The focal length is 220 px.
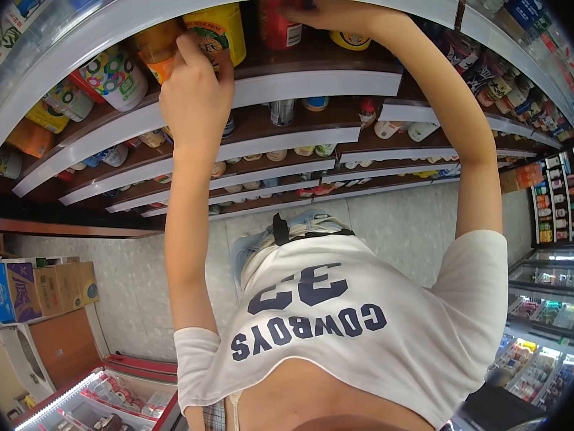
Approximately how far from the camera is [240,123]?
432 millimetres

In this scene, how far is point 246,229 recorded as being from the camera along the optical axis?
1.47 m

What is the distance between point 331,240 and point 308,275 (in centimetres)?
10.4

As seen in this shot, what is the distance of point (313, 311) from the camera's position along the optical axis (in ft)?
0.74

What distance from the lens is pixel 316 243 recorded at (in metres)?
0.38

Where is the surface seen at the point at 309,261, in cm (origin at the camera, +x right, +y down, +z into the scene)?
(3.5, 7.1, 33.9)

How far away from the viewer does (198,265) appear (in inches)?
11.64

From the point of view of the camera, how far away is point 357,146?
27.57 inches

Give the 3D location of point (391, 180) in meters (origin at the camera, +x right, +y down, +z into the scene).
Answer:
(0.702, -0.234, 1.362)

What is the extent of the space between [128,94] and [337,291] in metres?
0.36

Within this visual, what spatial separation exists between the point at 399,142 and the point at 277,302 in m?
0.72

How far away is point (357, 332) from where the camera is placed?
190mm

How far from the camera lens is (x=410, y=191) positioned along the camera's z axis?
152.5cm

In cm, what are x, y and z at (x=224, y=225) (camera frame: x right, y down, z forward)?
(-41.9, 7.0, 143.4)

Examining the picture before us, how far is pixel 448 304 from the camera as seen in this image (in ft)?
0.52

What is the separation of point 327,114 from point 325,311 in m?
0.41

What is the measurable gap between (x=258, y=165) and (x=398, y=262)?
4.313 feet

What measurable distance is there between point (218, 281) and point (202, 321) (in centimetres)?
129.6
